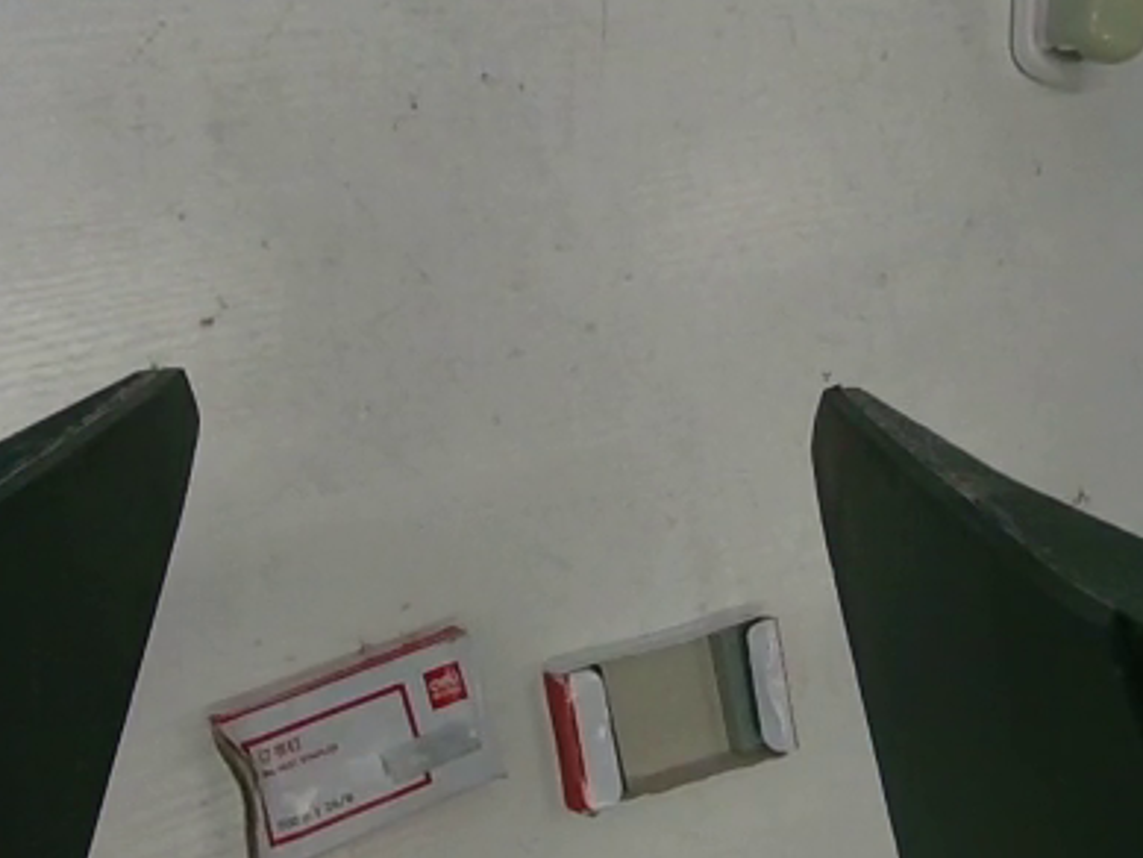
Would the box at (345,747) make it through a 3 centimetres-wide passage?
Answer:
no
I need the length of the box at (345,747). I need it in cm. Answer in a sentence.
Answer:
It measures roughly 6.2 centimetres.
